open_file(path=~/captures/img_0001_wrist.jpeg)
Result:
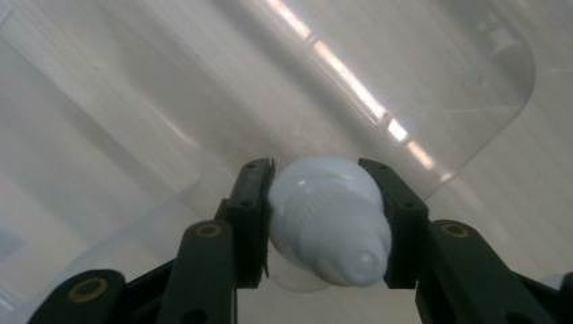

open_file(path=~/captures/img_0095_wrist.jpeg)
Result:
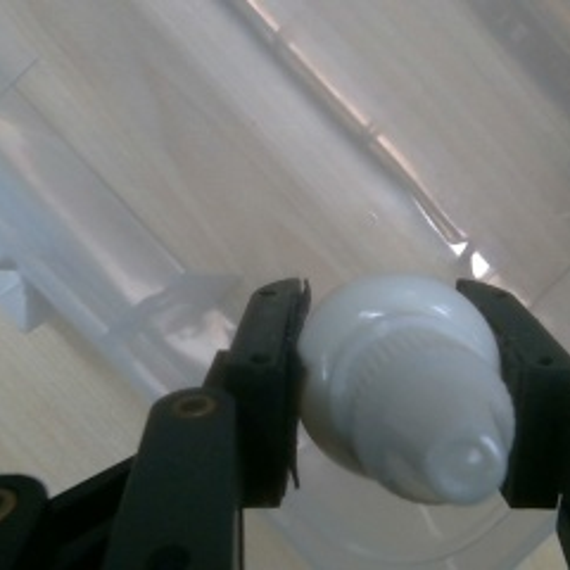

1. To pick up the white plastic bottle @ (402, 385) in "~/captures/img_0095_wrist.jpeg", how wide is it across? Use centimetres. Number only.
3.0
